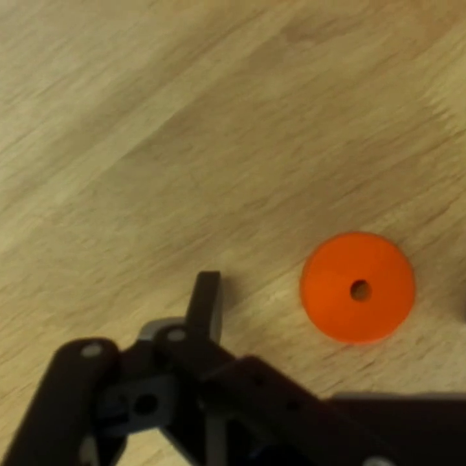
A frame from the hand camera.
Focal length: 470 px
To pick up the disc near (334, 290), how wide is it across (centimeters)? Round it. Somewhere near 4 cm.
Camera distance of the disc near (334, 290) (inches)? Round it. Estimated at 6 in.
